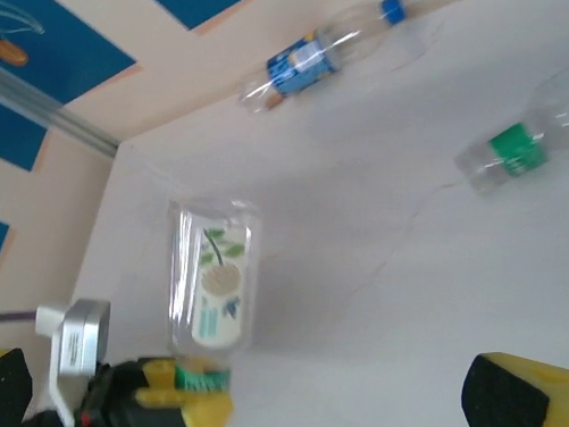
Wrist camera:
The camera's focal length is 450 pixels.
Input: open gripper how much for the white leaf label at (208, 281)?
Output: That'd be about 29mm.
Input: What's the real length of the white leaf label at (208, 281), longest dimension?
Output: 75mm.
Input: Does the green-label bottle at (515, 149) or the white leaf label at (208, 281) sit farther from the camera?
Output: The green-label bottle lies farther out.
